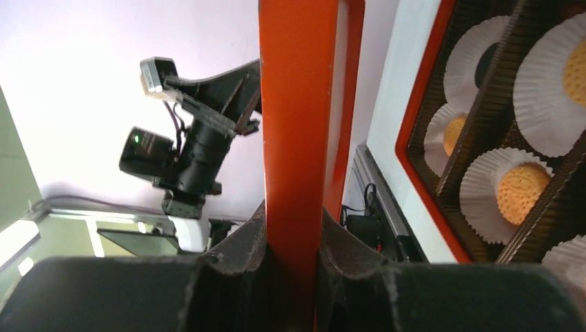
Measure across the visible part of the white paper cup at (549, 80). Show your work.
True span ≈ 9.1 cm
Endpoints: (549, 31), (549, 155)
Span in the image = 155 - 31 = 124 px
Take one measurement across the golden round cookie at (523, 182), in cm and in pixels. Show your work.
True span ≈ 5.1 cm
Endpoints: (502, 214), (536, 164)
Span in the image = √((536 - 502)² + (214 - 164)²) = 60 px
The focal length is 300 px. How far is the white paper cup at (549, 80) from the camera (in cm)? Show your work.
Distance = focal length × true span / span in the image = 300 × 9.1 / 124 = 22.0 cm
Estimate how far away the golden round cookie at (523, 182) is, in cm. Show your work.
Distance = focal length × true span / span in the image = 300 × 5.1 / 60 = 25.5 cm
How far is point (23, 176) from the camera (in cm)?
100.1
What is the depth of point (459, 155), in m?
0.283
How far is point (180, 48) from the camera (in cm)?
70.5
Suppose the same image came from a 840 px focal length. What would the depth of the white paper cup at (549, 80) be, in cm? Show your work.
Distance = focal length × true span / span in the image = 840 × 9.1 / 124 = 61.6 cm
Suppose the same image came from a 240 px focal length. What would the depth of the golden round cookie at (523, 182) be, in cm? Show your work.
Distance = focal length × true span / span in the image = 240 × 5.1 / 60 = 20.4 cm
